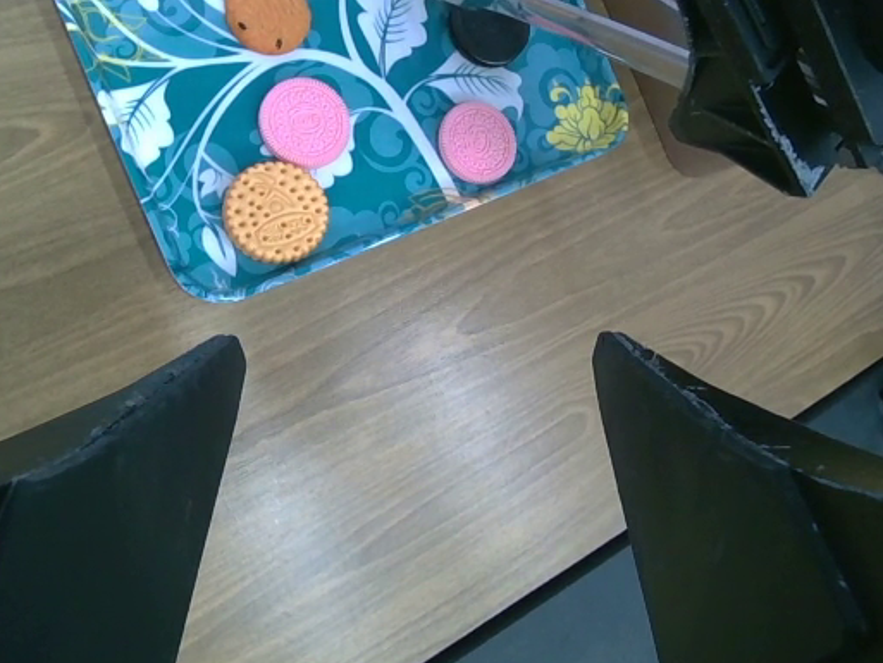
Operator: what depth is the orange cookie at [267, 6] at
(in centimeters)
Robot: 32.3 centimeters
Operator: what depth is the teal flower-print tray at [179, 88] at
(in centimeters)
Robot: 31.0 centimeters
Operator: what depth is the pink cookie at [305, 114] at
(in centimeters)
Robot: 32.5 centimeters
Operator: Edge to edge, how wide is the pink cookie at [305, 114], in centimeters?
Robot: 4.4 centimeters
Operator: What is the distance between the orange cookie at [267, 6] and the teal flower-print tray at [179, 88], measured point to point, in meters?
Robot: 0.059 meters
